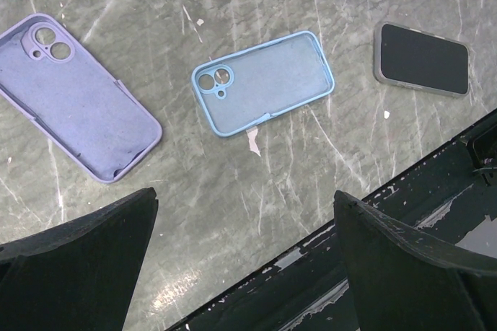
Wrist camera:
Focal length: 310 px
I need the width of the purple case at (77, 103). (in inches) It's about 3.0 in across.
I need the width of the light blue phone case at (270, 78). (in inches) It's about 3.0 in across.
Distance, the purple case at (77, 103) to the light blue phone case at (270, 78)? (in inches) ~7.5 in
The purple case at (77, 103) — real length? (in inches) Probably 6.0 in.
